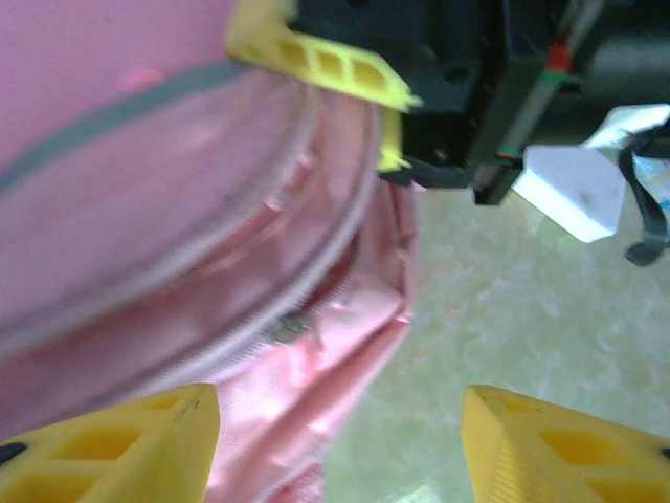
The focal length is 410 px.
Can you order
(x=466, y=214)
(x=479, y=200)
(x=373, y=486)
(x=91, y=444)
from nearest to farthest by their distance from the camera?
1. (x=91, y=444)
2. (x=479, y=200)
3. (x=373, y=486)
4. (x=466, y=214)

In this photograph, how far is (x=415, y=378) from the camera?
296 mm

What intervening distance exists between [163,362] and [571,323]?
360 millimetres

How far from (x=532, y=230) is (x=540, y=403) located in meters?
0.34

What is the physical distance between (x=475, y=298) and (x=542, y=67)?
267 millimetres

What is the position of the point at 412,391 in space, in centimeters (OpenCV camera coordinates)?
(5.6, 10.0, 29.2)

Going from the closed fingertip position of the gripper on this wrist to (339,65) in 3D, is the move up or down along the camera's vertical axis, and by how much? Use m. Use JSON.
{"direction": "up", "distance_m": 0.079}

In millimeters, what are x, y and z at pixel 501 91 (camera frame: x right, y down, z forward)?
(40, -38, 98)

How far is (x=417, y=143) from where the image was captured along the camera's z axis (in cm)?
13.9

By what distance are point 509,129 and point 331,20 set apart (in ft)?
0.18

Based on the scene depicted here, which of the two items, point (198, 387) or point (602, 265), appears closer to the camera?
point (198, 387)

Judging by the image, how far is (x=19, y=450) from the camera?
0.06 metres

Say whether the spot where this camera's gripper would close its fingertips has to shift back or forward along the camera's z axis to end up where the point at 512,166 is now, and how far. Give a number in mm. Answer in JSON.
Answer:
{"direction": "forward", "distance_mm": 41}

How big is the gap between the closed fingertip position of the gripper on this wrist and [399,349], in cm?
21.2

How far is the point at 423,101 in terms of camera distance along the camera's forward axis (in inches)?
4.34

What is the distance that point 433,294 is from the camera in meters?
0.32

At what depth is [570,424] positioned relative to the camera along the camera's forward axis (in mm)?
71

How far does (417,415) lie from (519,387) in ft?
0.32

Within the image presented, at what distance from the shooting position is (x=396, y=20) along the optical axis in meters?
0.10

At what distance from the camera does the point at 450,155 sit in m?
0.14

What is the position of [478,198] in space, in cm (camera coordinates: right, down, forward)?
(5.9, -2.2, 16.8)

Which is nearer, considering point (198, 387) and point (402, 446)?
point (198, 387)

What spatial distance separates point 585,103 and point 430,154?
0.05 metres

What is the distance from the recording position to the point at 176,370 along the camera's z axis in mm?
116

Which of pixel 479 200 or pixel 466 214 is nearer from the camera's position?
pixel 479 200

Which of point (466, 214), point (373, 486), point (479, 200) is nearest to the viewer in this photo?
point (479, 200)

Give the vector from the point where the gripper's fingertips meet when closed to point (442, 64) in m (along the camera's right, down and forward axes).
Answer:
(0.024, -0.074, 0.002)
